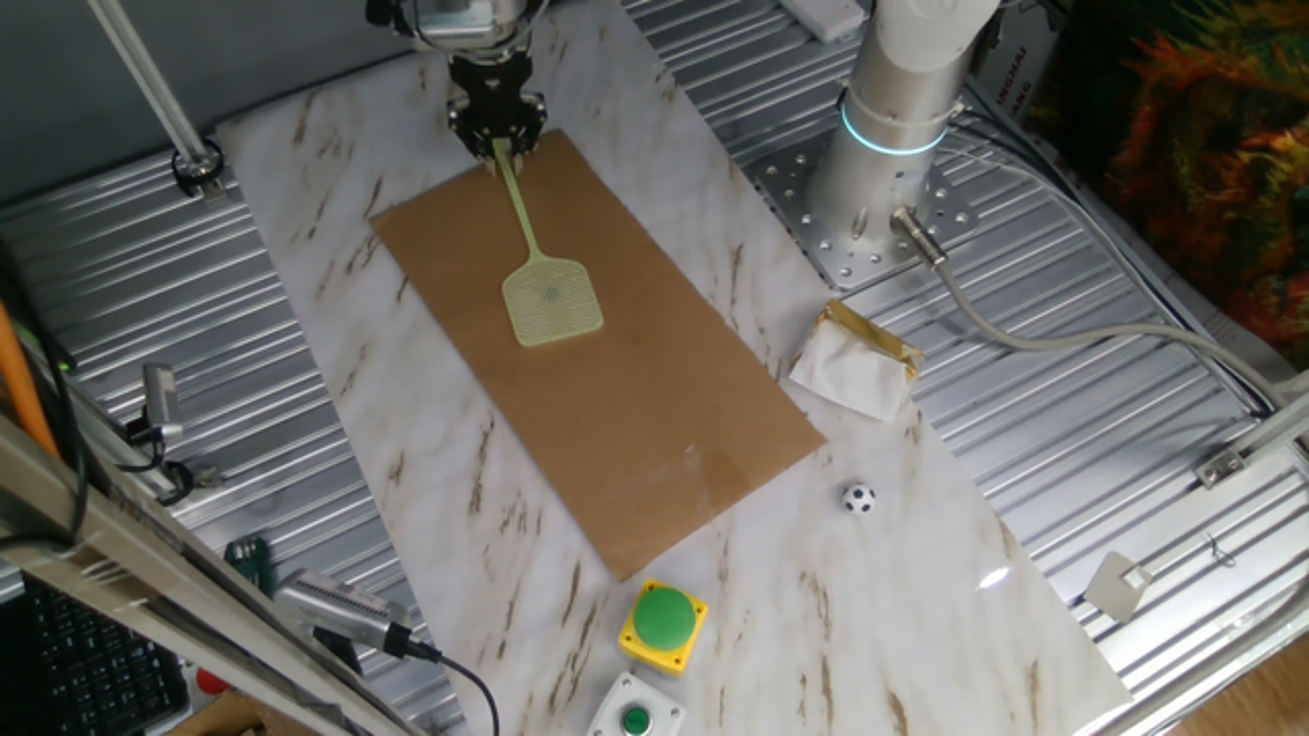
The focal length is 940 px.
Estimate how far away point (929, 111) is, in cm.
103.2
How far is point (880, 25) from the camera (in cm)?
95.6
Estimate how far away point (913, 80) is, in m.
0.991
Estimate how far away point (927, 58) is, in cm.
96.0
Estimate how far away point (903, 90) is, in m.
1.006
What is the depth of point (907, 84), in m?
0.998
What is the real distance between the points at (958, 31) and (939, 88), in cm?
9.0
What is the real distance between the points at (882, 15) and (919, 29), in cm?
4.0
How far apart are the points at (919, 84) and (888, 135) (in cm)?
8.2
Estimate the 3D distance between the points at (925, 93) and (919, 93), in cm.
0.7
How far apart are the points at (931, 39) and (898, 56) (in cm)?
4.2
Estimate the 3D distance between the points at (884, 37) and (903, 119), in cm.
10.7
